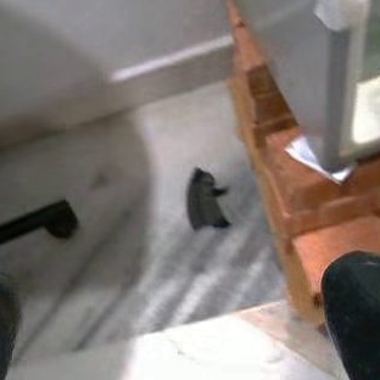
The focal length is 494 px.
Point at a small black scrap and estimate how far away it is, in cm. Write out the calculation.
Pixel: (207, 200)
Endpoints: (187, 200), (219, 196)
Size in pixels = √((219 - 187)² + (200 - 196)²) = 32 px
Real size ≈ 5.9 cm
Distance = focal length · real size / size in pixels = 494 · 5.9 / 32 = 91.1 cm
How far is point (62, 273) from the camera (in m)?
0.914
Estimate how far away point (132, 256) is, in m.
0.892
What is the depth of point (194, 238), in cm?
87.4
